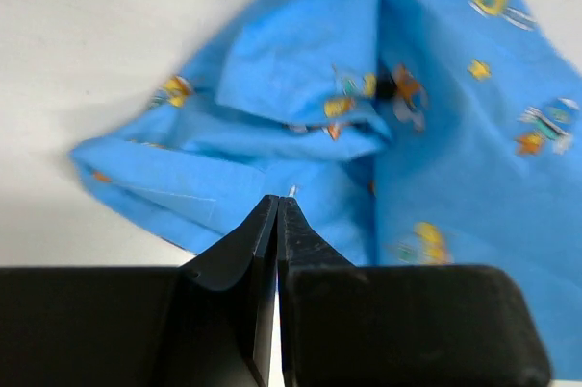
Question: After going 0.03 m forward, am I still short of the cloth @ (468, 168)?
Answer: yes

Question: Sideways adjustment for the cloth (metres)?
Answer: right by 0.114 m

